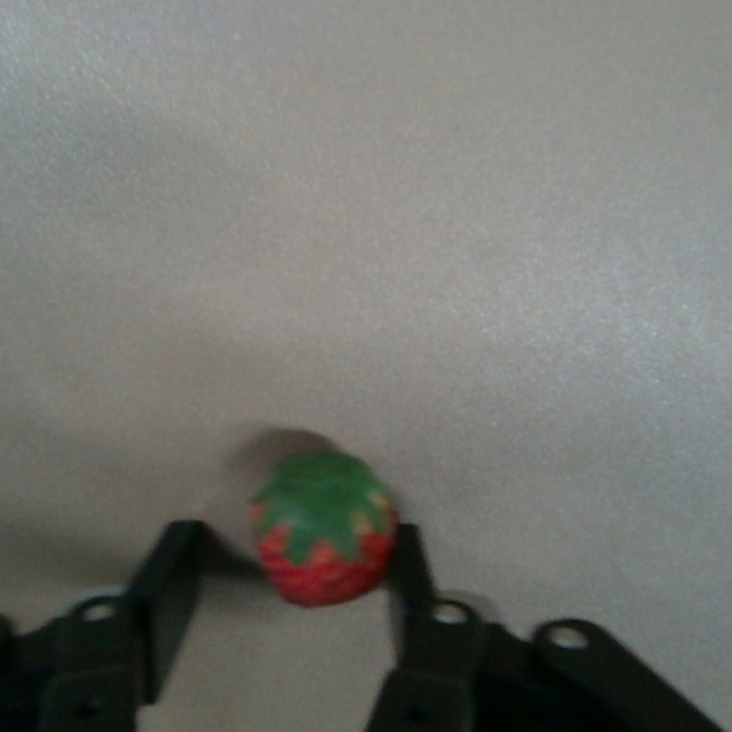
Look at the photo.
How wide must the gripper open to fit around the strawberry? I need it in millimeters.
31 millimetres
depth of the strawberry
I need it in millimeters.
129 millimetres
